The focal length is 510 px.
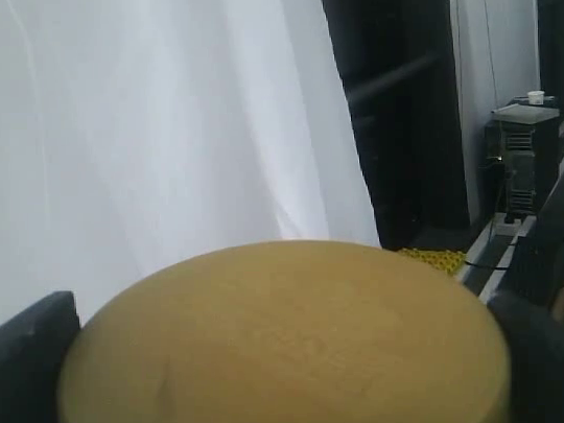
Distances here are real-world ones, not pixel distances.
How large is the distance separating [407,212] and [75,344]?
2.461 metres

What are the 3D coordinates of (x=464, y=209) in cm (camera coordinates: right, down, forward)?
(81.3, -1.0, 231.4)

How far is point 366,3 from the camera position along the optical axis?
215.5cm

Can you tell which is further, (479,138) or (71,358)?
(479,138)

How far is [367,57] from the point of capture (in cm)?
217.2

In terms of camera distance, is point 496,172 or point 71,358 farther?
point 496,172

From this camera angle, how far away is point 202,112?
604 millimetres

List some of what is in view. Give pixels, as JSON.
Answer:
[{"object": "yellow-lidded clear jar", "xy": [288, 319]}]

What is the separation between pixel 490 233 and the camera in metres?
2.243

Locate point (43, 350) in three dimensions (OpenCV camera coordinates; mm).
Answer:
(-46, 27, 101)

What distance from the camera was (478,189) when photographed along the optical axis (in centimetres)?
232.4

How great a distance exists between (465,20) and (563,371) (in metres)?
2.293

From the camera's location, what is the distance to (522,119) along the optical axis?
220.3cm

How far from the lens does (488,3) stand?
7.486 ft

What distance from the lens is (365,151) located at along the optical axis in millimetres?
2475

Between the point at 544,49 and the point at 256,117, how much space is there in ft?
9.333

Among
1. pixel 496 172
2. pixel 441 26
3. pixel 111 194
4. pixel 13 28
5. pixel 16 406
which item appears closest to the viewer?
pixel 16 406

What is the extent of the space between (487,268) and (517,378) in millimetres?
2031
